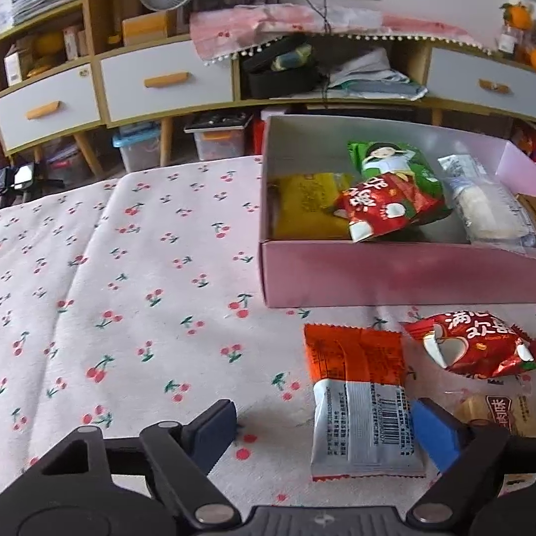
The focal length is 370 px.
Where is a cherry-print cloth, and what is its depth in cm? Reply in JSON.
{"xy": [103, 280], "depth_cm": 21.1}
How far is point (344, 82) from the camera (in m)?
0.858
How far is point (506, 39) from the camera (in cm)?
80.0
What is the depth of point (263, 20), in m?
0.701
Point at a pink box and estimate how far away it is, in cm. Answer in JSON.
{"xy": [425, 280], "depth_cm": 19.5}
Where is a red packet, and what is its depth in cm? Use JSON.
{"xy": [475, 347], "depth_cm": 15.9}
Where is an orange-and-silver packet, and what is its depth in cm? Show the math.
Position in the image: (361, 404)
Endpoints: (315, 403), (407, 398)
Span in pixels = sqrt((407 - 315)^2 + (403 - 398)^2) = 92 px
Real span ≈ 4.0 cm
Depth = focal length * real span / span in pixels = 370 * 4.0 / 92 = 16.1 cm
